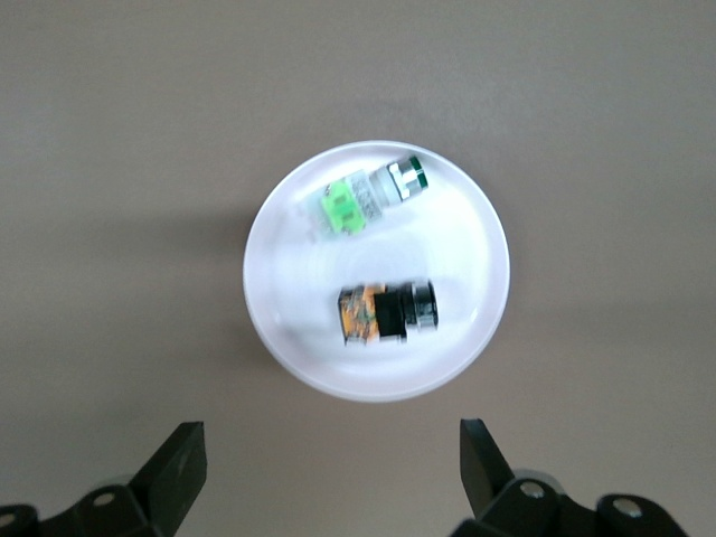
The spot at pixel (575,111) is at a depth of 294 mm.
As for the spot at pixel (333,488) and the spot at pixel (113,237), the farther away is the spot at pixel (333,488).
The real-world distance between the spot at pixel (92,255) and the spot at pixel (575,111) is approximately 360 mm.
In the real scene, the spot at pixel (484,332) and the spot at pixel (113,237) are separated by 281 mm, point to point.
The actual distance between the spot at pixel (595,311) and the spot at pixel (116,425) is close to 390 mm.
